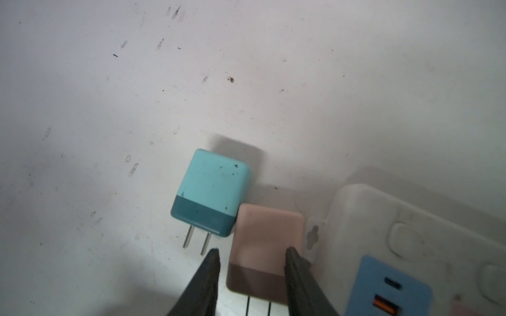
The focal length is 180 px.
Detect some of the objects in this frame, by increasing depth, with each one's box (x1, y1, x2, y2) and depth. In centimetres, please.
1. teal power adapter: [345, 255, 432, 316], 8.7 cm
2. teal power adapter: [171, 149, 251, 255], 11.1 cm

